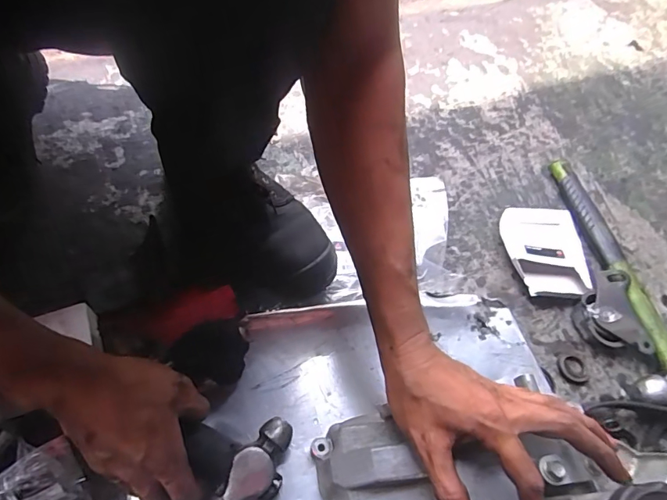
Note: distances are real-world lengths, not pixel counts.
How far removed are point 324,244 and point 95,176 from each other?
339 millimetres

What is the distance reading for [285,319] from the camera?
1.543 ft

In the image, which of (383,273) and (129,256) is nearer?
(383,273)

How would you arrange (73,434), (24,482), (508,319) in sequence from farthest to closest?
(508,319)
(24,482)
(73,434)

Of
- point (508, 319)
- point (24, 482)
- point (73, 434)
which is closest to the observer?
point (73, 434)

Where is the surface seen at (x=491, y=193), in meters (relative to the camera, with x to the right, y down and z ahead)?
(0.229, -0.083, 0.676)

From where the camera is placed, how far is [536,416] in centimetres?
35.2

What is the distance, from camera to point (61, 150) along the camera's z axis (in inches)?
24.11

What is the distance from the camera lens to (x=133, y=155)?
626 millimetres

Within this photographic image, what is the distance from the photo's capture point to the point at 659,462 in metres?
0.372

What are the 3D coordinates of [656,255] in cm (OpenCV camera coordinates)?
(44.0, 0.7, 65.1)

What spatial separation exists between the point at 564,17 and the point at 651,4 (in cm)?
21.4

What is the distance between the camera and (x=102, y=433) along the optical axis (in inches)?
11.76

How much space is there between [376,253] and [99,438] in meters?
0.248

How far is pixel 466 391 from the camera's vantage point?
1.155 ft

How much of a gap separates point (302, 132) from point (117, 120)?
28.1 centimetres

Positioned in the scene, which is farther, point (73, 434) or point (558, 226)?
point (558, 226)

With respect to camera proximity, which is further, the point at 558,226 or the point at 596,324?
the point at 558,226

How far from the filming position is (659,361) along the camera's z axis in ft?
1.773

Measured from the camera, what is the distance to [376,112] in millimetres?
364

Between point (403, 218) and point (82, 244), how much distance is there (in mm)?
401

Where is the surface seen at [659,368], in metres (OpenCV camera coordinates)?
(0.376, 0.137, 0.551)

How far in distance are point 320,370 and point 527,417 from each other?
0.190m
